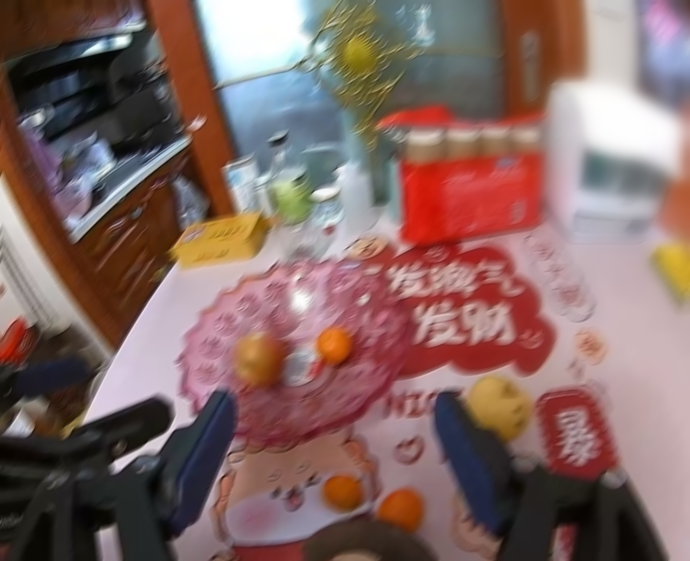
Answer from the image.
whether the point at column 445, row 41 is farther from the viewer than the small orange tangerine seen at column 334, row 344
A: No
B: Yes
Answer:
B
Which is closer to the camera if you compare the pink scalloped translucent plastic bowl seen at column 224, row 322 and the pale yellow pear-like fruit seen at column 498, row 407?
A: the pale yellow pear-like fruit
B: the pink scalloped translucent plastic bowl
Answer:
A
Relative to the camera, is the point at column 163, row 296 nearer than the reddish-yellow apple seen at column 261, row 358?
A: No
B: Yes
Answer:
A
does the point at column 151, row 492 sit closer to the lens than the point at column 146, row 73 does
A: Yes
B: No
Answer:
A
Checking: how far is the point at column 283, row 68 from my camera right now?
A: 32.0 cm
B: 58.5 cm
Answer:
B
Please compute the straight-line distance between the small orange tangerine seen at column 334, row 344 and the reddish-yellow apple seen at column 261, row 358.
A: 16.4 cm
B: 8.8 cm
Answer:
B
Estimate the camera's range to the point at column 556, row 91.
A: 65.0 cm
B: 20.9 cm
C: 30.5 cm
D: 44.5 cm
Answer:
D
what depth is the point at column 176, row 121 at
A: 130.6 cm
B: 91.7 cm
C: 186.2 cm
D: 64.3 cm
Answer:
C
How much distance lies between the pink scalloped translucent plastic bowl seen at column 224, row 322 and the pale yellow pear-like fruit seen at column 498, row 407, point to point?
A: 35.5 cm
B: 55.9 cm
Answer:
A
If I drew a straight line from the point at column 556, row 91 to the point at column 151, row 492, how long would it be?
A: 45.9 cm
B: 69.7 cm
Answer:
B
